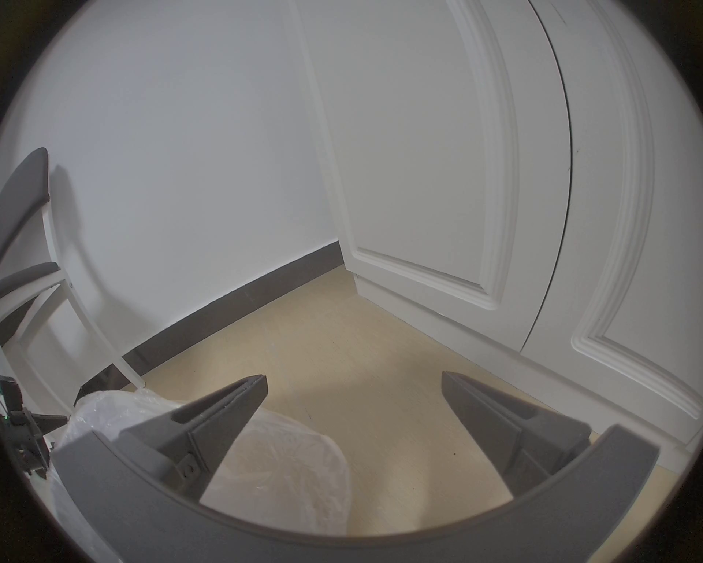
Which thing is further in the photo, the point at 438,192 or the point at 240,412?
the point at 438,192

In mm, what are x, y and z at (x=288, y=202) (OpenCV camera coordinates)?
(-189, -241, 537)

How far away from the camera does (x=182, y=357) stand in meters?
0.430

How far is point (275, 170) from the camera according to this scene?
1.579 feet

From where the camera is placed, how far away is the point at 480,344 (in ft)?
0.809

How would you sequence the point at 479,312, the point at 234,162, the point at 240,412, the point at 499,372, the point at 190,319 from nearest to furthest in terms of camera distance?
1. the point at 240,412
2. the point at 479,312
3. the point at 499,372
4. the point at 234,162
5. the point at 190,319

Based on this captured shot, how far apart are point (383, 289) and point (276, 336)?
290 millimetres

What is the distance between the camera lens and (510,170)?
0.382 feet

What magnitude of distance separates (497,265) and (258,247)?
56.6 centimetres

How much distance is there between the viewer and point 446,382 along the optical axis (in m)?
0.087

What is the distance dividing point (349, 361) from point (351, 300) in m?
0.193

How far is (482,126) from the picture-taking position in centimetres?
11.4

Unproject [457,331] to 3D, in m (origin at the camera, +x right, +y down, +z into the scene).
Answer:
(0.173, 0.082, 0.279)

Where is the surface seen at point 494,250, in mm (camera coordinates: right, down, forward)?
(148, -32, 166)

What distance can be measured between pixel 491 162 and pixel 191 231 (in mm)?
615

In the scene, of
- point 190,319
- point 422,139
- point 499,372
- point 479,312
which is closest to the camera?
point 422,139

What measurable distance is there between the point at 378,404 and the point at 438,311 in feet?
0.575

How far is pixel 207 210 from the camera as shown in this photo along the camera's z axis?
0.412 m

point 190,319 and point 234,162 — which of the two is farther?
point 190,319

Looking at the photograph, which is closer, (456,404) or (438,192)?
(456,404)

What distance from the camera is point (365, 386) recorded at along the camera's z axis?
0.298m

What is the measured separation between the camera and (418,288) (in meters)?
0.291

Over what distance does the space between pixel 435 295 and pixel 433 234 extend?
94 mm
